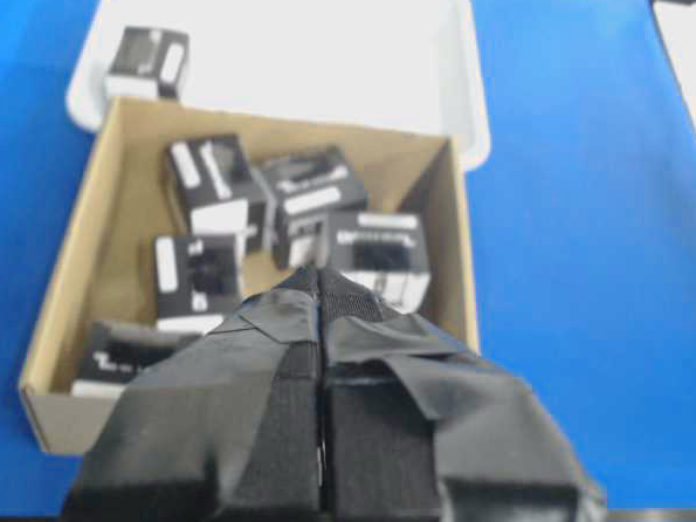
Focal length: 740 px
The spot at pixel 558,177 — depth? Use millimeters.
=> 528 mm
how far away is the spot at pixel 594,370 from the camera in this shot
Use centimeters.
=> 43.2 cm
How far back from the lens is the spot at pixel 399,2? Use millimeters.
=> 601 mm
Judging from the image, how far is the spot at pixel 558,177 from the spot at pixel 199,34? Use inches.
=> 11.3 in
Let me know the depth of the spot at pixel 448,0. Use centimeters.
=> 58.5 cm
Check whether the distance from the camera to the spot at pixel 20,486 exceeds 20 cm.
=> Yes
